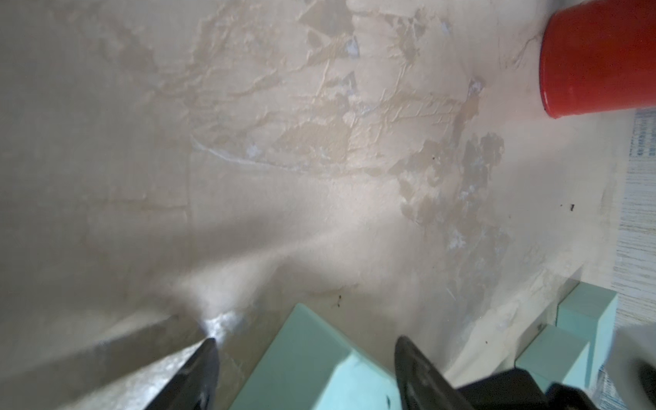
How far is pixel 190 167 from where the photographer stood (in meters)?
0.089

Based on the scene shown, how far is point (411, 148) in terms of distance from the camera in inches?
6.17

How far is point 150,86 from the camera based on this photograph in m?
0.079

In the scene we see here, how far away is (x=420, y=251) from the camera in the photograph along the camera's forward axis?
0.174 meters

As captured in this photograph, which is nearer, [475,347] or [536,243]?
[475,347]

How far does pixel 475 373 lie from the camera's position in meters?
0.243

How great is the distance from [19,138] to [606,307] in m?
0.533

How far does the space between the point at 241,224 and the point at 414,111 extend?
0.115 m

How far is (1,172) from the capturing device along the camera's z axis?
2.46 inches

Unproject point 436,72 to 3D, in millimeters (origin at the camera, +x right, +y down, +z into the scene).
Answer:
(64, -75, 161)

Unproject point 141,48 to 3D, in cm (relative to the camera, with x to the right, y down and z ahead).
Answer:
(-5.9, -4.7, 7.7)

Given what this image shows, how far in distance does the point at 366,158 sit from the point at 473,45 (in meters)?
0.117

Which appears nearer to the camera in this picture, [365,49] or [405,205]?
[365,49]

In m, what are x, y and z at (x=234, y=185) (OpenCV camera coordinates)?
(-0.037, -0.007, 0.099)

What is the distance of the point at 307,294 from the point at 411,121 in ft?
0.353

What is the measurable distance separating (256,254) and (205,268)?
2.0 centimetres

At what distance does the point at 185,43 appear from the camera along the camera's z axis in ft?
0.273

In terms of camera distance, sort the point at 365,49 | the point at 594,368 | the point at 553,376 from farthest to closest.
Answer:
the point at 594,368, the point at 553,376, the point at 365,49

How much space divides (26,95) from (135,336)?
76 millimetres

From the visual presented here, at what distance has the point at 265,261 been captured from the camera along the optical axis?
0.110 m

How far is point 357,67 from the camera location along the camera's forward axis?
0.126 m

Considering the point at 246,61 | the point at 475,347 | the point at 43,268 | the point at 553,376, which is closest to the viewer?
the point at 43,268
